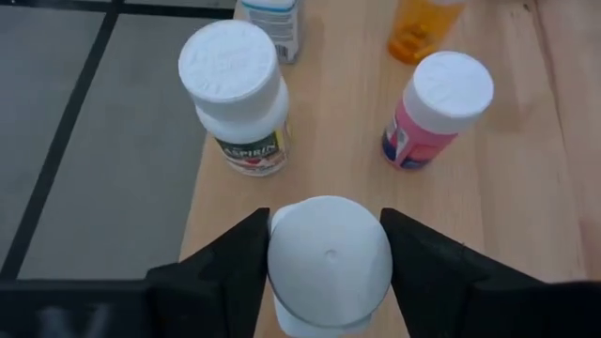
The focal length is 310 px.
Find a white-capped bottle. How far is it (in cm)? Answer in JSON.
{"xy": [328, 261], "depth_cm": 8.7}
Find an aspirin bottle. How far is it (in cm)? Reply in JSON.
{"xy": [238, 94], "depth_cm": 12.6}
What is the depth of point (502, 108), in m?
0.391
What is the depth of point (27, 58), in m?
1.522
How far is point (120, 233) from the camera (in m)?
1.191
